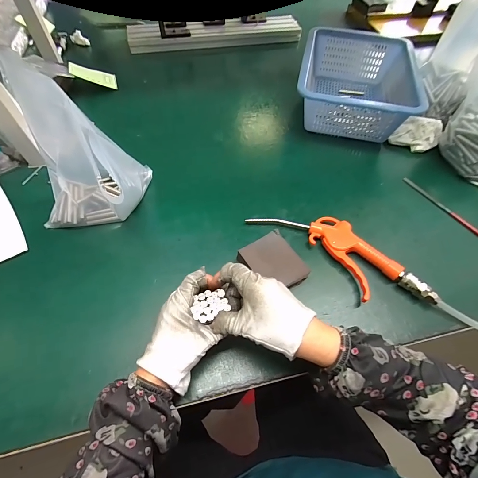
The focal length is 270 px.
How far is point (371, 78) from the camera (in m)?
0.531
